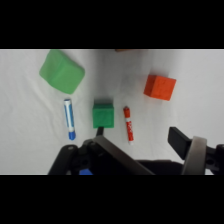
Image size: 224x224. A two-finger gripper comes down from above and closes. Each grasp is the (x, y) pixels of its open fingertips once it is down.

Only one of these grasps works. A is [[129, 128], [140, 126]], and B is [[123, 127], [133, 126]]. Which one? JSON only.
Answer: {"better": "B", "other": "finger_hits_object"}

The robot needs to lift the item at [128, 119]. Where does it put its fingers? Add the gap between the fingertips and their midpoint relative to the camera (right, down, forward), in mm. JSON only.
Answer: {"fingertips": [[122, 127], [134, 125]], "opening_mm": 37, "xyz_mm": [50, 41, 376]}

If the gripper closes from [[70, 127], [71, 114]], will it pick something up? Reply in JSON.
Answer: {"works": false, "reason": "too_narrow"}

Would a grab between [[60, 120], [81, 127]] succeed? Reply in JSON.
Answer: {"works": true}

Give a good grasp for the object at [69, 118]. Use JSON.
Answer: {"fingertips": [[63, 120], [77, 119]]}

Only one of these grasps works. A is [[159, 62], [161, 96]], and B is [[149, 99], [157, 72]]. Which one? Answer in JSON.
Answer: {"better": "B", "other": "finger_hits_object"}

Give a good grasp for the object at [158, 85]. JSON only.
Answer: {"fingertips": [[152, 102], [162, 72]]}

